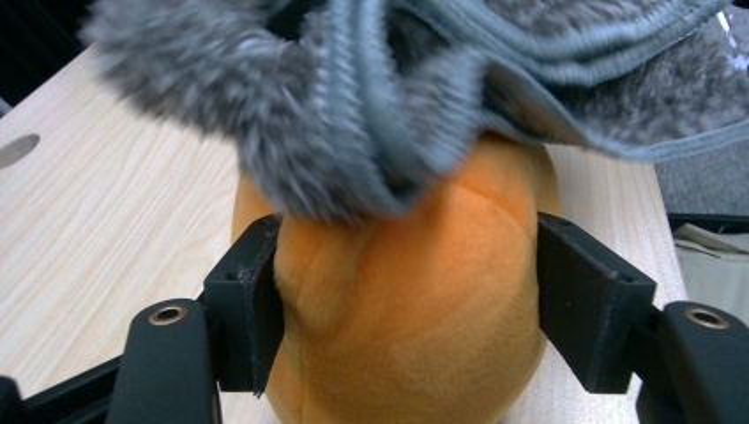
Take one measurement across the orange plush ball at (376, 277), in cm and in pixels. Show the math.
True size ≈ 5.5 cm
Endpoints: (277, 271), (536, 287)
Size in the image = √((536 - 277)² + (287 - 271)²) = 259 px
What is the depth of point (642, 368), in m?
0.067
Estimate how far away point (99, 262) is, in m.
0.242
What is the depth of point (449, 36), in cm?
8.6
